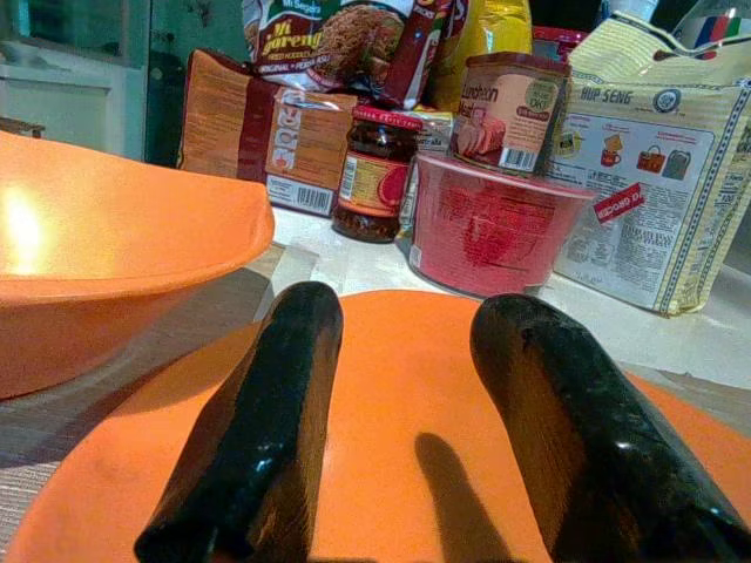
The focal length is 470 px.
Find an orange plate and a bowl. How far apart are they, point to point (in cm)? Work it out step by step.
Orange plate: at (420, 486), depth ~ 13.3 cm
Bowl: at (491, 229), depth ~ 30.2 cm
Gap in the image plane ~ 10.8 cm
Depth gap = 30.2 - 13.3 = 16.9 cm
Distance = sqrt(gap in the image plane**2 + depth gap**2) = sqrt(10.8**2 + 16.9**2) = 20.1 cm
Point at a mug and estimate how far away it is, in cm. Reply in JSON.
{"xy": [611, 158], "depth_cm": 37.5}
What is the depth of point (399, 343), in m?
0.196
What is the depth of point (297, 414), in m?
0.061
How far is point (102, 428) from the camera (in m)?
0.115
